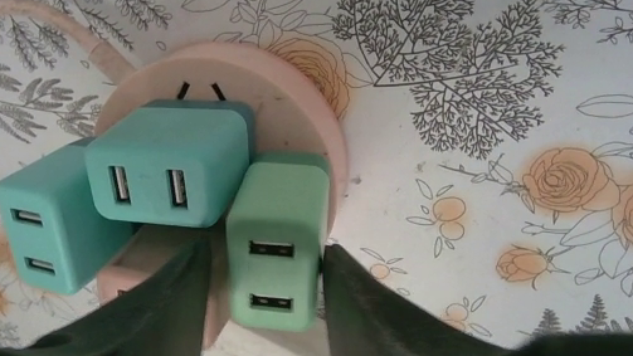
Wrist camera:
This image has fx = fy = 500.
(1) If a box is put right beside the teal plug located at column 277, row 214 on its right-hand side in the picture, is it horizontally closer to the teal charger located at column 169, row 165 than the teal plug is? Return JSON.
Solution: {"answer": "no"}
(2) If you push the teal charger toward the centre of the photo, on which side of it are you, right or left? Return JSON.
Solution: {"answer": "left"}
